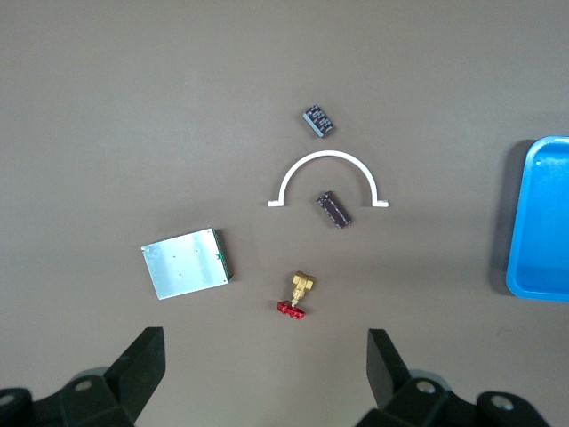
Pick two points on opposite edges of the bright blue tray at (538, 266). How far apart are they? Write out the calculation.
Physical span ≈ 25.2 cm
Opposite edges: (537, 141), (537, 298)
Span in the image = 298 − 141 = 157 px
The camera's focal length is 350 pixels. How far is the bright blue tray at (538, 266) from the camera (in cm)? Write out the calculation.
Depth = focal length × physical span ÷ span in the image = 350 × 25.2 ÷ 157 = 56.2 cm
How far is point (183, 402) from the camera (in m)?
0.66
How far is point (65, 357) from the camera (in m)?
0.66
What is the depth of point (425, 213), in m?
0.58
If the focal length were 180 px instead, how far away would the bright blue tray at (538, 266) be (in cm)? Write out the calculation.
Depth = focal length × physical span ÷ span in the image = 180 × 25.2 ÷ 157 = 28.9 cm
